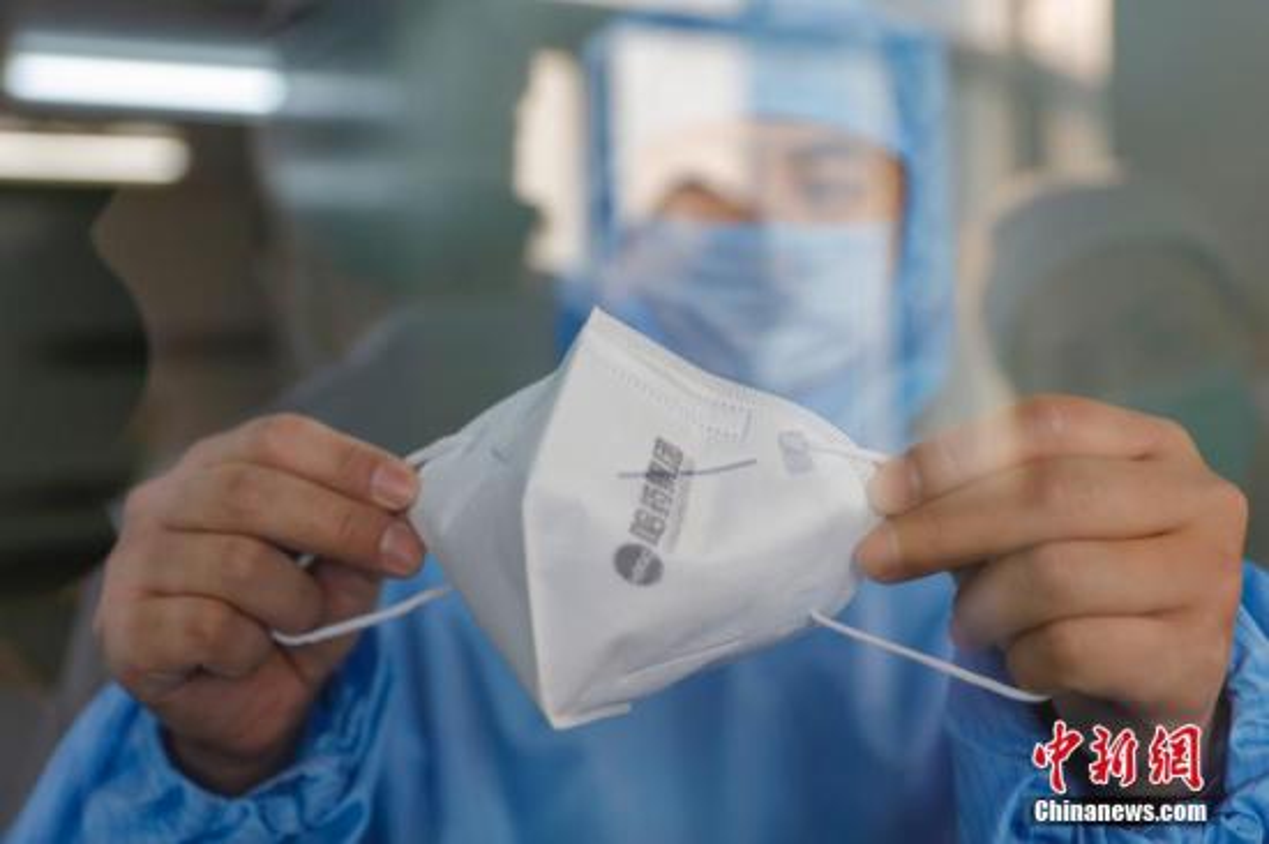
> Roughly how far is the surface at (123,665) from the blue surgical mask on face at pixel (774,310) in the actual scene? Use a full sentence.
The distance from the surface at (123,665) to the blue surgical mask on face at pixel (774,310) is 38.3 centimeters.
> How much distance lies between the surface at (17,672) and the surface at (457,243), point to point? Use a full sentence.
The segment joining the surface at (17,672) and the surface at (457,243) has a length of 31.9 centimeters.
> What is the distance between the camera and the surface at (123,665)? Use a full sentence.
Seen from the camera, the surface at (123,665) lies at a depth of 103.2 centimeters.
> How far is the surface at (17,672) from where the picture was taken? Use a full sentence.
The picture puts the surface at (17,672) at a depth of 105.3 centimeters.
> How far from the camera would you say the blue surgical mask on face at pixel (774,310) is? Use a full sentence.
The blue surgical mask on face at pixel (774,310) lies at roughly 107.3 centimeters from the camera.
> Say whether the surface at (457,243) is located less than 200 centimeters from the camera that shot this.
yep
